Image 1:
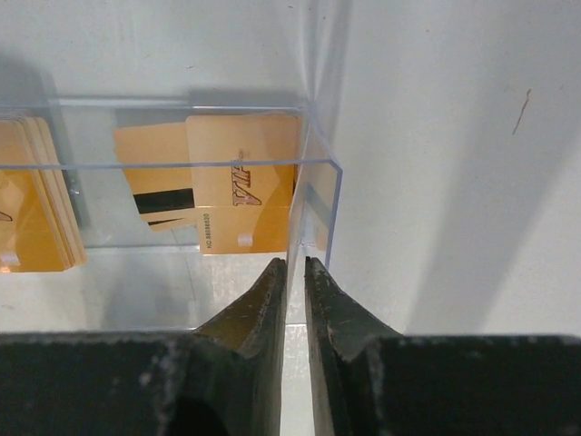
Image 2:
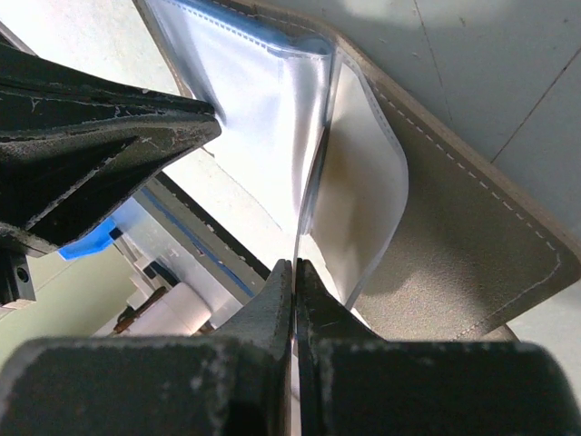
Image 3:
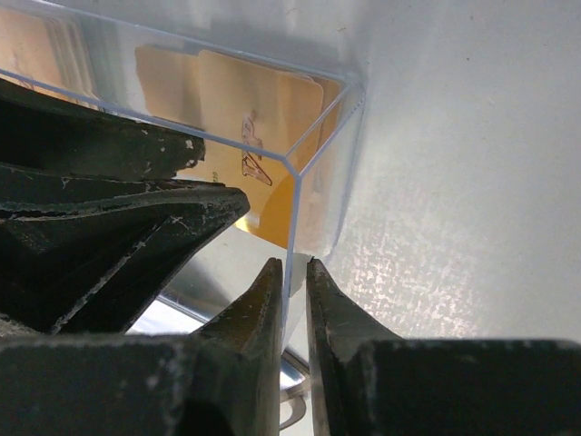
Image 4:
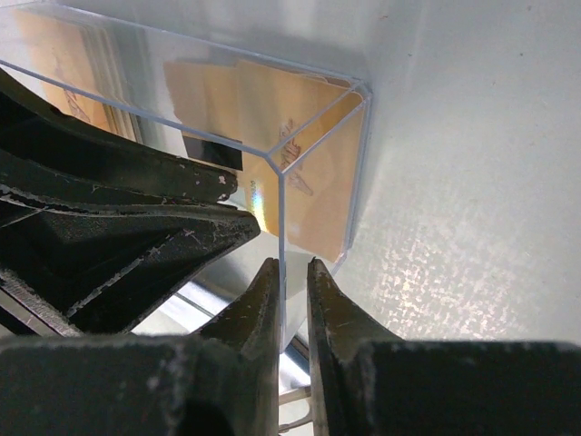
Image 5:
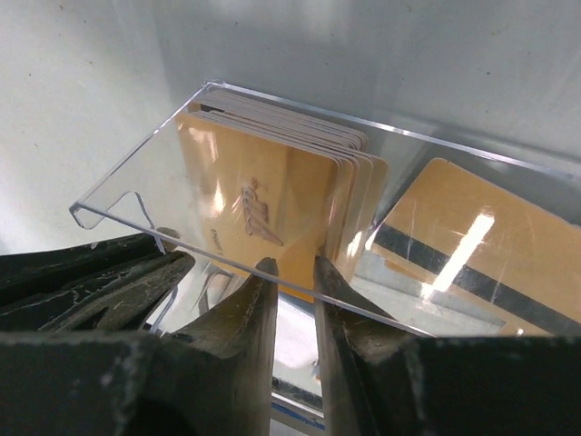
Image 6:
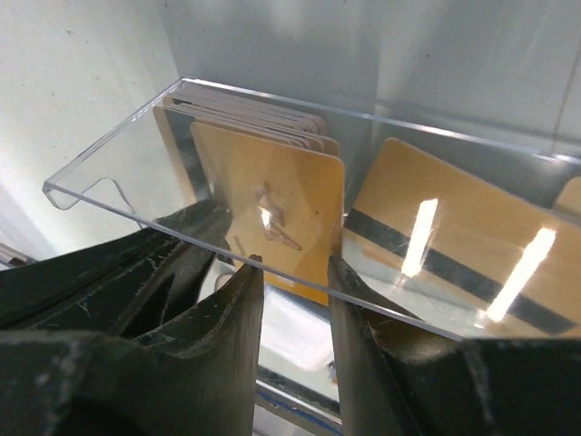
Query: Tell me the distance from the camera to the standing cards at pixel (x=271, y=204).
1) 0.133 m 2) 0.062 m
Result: 1
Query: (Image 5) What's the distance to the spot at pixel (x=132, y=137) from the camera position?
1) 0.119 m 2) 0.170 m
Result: 2
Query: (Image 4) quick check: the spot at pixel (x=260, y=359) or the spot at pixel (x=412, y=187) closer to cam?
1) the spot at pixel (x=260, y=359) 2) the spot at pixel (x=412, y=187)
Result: 1
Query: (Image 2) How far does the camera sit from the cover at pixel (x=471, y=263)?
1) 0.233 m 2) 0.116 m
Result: 2
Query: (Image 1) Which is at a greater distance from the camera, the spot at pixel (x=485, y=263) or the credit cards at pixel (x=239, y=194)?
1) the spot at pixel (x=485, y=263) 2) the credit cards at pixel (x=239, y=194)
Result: 1
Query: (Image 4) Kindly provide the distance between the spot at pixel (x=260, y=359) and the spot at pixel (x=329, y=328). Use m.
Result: 0.021 m
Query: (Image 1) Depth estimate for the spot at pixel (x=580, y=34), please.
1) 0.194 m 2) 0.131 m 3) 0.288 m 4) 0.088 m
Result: 1
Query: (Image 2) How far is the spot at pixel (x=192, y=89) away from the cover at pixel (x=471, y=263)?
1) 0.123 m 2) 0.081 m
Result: 1
